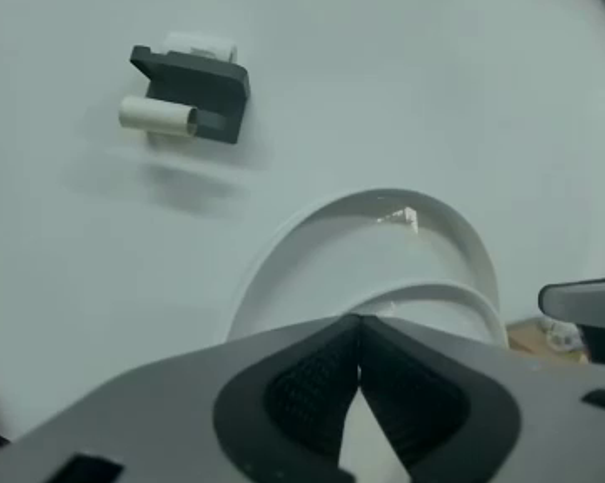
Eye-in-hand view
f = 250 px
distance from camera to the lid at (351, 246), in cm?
26.5
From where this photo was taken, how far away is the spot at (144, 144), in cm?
38.0
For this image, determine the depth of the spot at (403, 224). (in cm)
27.5
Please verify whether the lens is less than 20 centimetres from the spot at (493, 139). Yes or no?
no
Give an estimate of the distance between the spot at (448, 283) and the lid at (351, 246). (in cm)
10.4
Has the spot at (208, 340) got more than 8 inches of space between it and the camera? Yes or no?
yes
